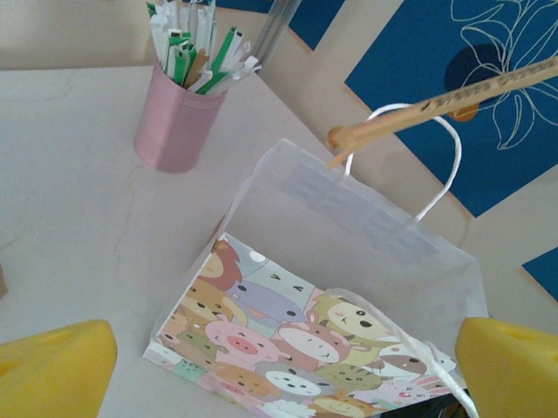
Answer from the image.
Find x, y, z, in centimetres, such that the pink cup is at the fingertip point plus (x, y, z) along the camera axes x right, y up, z backward. (-13.9, 16.0, -37.5)
